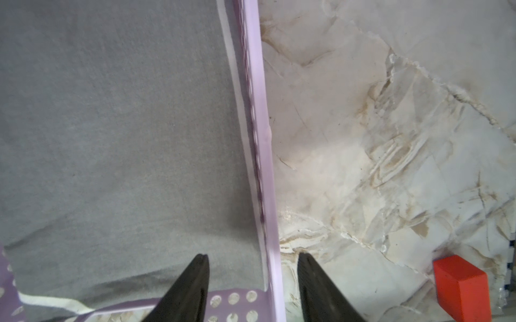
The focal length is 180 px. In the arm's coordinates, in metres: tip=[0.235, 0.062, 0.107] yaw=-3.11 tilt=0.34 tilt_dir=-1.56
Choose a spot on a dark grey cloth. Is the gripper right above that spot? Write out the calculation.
Dark grey cloth: pixel (124, 180)
Going straight down, the gripper lands at: (254, 199)
Gap right in the picture ≈ -0.081 m
Gap up in the picture ≈ 0.037 m
Picture right, in the arm's axes = (cos(yaw), sin(yaw)) = (cos(-3.11), sin(-3.11)) = (-1.000, -0.032)
Picture up, in the arm's axes = (-sin(yaw), cos(yaw)) = (0.032, -1.000)
Move = gap right × picture right + gap up × picture up = -0.081 × (-1.000, -0.032) + 0.037 × (0.032, -1.000) = (0.082, -0.034) m
Target = tip + move = (0.235, 0.062) + (0.082, -0.034) = (0.317, 0.028) m
Distance to move = √(0.082² + (-0.034)²) = 0.089 m
Lined up (within 0.02 m)? 0.089 ≥ 0.02, so no
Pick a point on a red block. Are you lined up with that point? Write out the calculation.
Red block: pixel (461, 281)
Going straight down, the gripper lands at: (254, 199)
Gap right in the picture ≈ 0.213 m
Gap up in the picture ≈ -0.073 m
Picture right, in the arm's axes = (cos(yaw), sin(yaw)) = (cos(-3.11), sin(-3.11)) = (-1.000, -0.032)
Picture up, in the arm's axes = (-sin(yaw), cos(yaw)) = (0.032, -1.000)
Move = gap right × picture right + gap up × picture up = 0.213 × (-1.000, -0.032) + (-0.073) × (0.032, -1.000) = (-0.215, 0.066) m
Target = tip + move = (0.235, 0.062) + (-0.215, 0.066) = (0.020, 0.128) m
Distance to move = √((-0.215)² + 0.066²) = 0.225 m
Lined up (within 0.02 m)? 0.225 ≥ 0.02, so no
